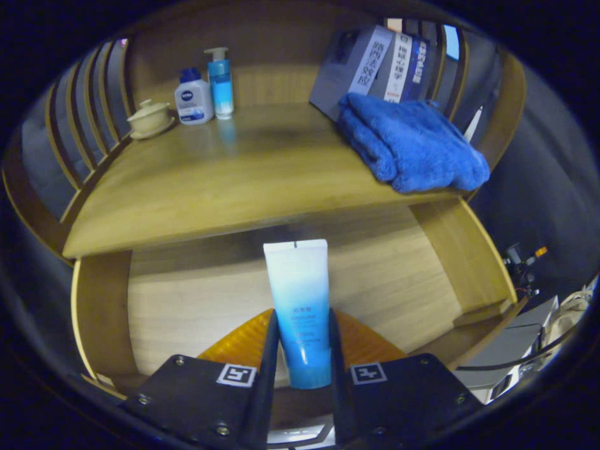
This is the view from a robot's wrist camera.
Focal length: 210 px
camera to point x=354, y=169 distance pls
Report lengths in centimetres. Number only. 22.8
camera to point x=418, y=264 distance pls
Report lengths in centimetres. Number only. 28.7
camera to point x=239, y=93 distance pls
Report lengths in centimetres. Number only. 34.3
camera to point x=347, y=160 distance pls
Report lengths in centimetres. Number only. 24.0
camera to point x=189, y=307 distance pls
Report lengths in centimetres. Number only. 22.9
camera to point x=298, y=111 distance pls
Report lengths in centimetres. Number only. 35.7
